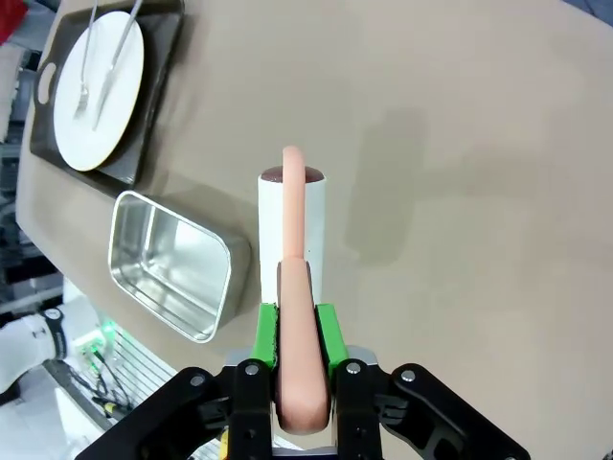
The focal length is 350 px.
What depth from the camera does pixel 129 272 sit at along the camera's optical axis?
0.42m

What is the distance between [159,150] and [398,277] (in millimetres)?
331

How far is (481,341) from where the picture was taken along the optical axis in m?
0.30

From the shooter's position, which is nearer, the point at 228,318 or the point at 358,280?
the point at 358,280

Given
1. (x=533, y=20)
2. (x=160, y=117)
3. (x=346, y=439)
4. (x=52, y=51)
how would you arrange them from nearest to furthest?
(x=346, y=439), (x=533, y=20), (x=160, y=117), (x=52, y=51)

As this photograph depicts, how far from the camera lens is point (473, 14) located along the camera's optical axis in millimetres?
259

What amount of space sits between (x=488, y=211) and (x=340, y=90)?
181 millimetres

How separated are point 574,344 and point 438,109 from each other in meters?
0.27

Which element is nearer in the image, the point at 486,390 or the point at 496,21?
the point at 496,21

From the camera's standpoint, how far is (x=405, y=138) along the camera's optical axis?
0.994 feet

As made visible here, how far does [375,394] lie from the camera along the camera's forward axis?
11.0 centimetres

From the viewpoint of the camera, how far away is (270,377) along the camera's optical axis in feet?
0.39

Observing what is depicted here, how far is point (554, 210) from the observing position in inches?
10.17

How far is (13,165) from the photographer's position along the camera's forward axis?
1.22 meters

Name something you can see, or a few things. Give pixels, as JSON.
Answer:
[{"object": "roller", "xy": [273, 231]}]

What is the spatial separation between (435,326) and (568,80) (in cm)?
27.4

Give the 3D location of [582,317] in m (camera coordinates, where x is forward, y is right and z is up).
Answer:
(0.254, 0.267, -0.080)

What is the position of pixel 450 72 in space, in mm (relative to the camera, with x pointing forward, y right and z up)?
(278, 132, 151)
